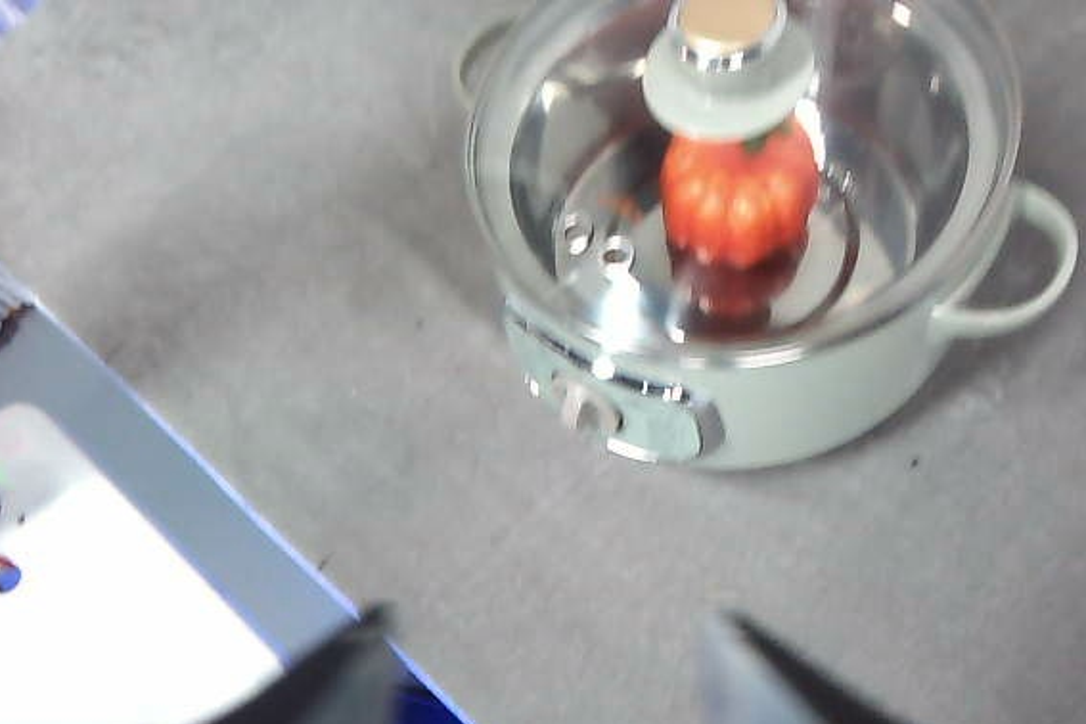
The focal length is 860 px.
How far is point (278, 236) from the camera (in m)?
0.59
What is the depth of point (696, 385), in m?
0.36
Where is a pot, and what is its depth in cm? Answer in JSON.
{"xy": [908, 110], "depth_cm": 43.1}
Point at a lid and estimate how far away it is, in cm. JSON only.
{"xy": [636, 263], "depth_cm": 50.9}
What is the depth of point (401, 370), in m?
0.53
